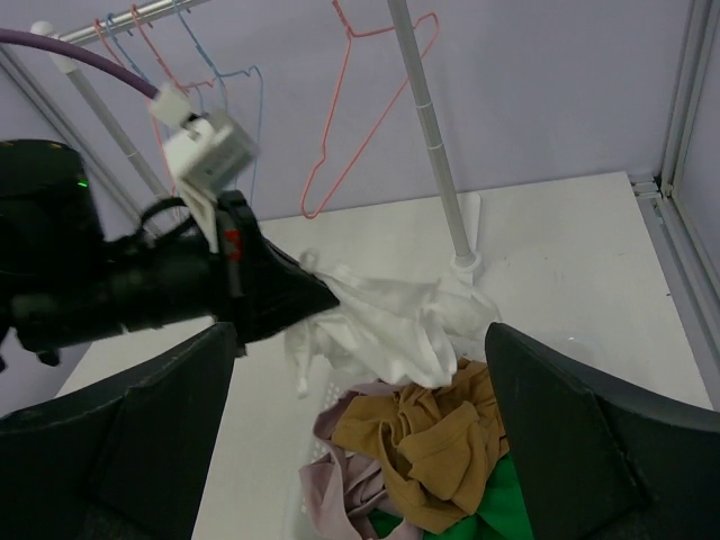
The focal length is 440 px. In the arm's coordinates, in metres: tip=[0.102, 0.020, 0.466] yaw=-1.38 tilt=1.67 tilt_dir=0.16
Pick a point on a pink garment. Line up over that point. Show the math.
Pink garment: pixel (343, 486)
Where the gripper would land: below the picture
Gap right in the picture ≈ -0.127 m
Gap up in the picture ≈ 0.076 m
Picture right, in the arm's axes = (cos(yaw), sin(yaw)) = (cos(-1.38), sin(-1.38)) = (0.190, -0.982)
Picture up, in the arm's axes = (-sin(yaw), cos(yaw)) = (0.982, 0.190)
Move = gap right × picture right + gap up × picture up = -0.127 × (0.190, -0.982) + 0.076 × (0.982, 0.190) = (0.051, 0.139) m
Goal = tip + move = (0.102, 0.020) + (0.051, 0.139) = (0.153, 0.159) m
Length of the move = √(0.051² + 0.139²) = 0.148 m
Lined up already (within 0.02 m)? 0.148 ≥ 0.02, so no
